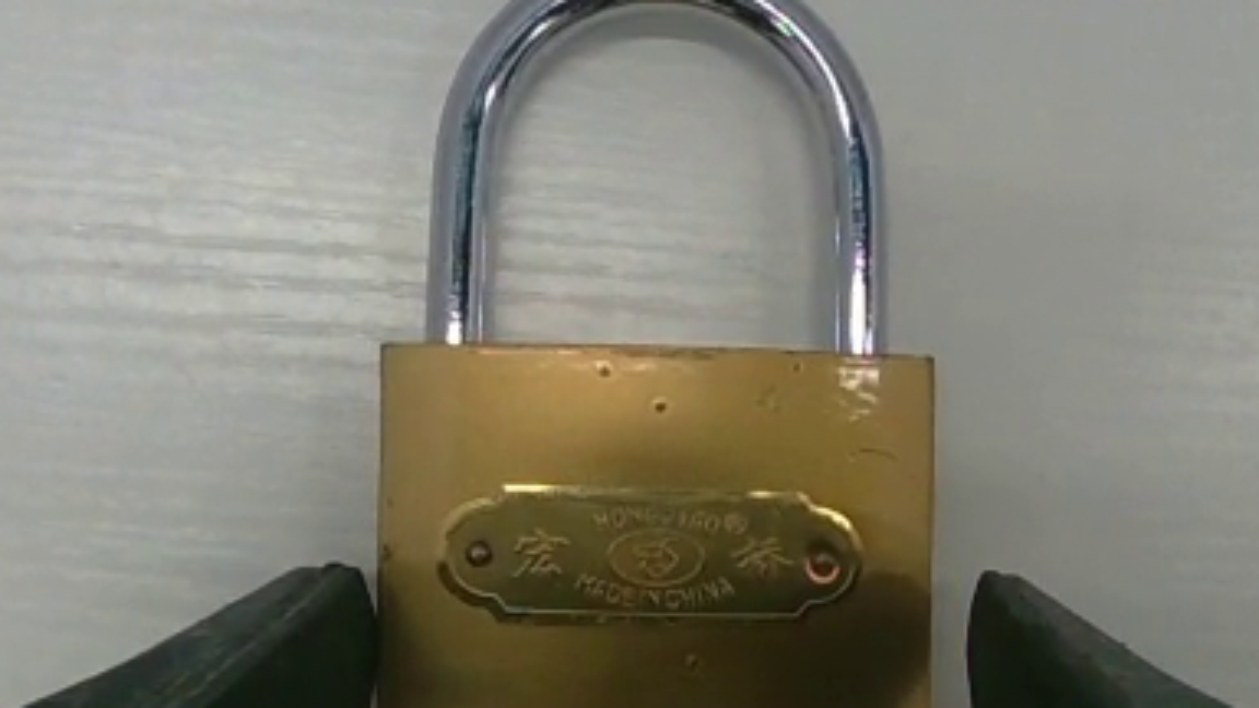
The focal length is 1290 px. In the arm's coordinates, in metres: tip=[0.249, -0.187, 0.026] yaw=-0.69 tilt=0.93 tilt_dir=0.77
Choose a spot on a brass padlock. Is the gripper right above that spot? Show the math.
Brass padlock: at (654, 552)
Going straight down, the gripper lands at: (666, 587)
Error right in the picture ≈ -0.002 m
Error up in the picture ≈ 0.004 m
Picture right, in the arm's axes = (cos(yaw), sin(yaw)) = (cos(-0.69), sin(-0.69)) = (0.771, -0.637)
Picture up, in the arm's axes = (-sin(yaw), cos(yaw)) = (0.637, 0.771)
Move = error right × picture right + error up × picture up = -0.002 × (0.771, -0.637) + 0.004 × (0.637, 0.771) = (0.001, 0.004) m
Goal = tip + move = (0.249, -0.187) + (0.001, 0.004) = (0.250, -0.183) m
Length of the move = √(0.001² + 0.004²) = 0.004 m
Lined up (within 0.02 m)? 0.004 < 0.02, so yes
